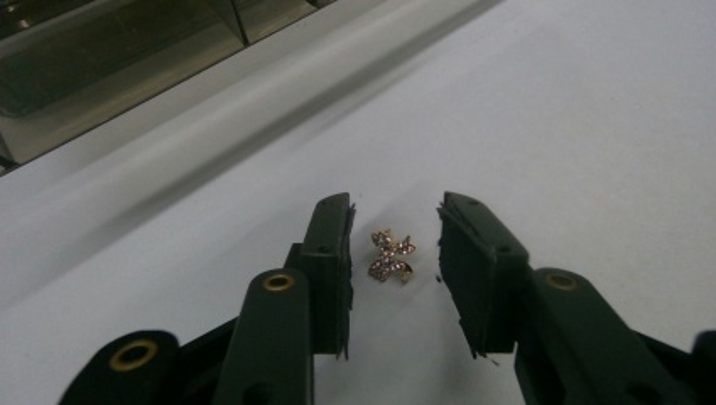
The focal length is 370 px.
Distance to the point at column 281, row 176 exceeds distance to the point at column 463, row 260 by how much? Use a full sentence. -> How much farther the point at column 281, row 176 is than the point at column 463, row 260 from the camera: 5.2 cm.
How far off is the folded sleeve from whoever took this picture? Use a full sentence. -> I can't find the folded sleeve in this picture.
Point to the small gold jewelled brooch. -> column 389, row 257
